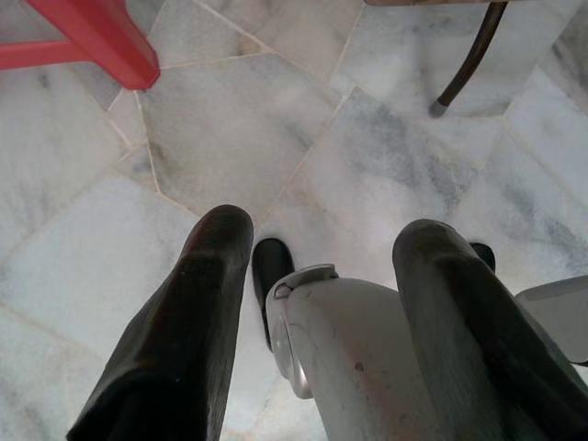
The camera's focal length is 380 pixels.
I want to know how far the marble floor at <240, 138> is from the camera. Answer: Looks like 25.2 inches.
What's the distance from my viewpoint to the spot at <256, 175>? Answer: Maybe 25.2 inches.
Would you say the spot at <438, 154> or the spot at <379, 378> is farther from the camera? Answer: It's the spot at <438, 154>.
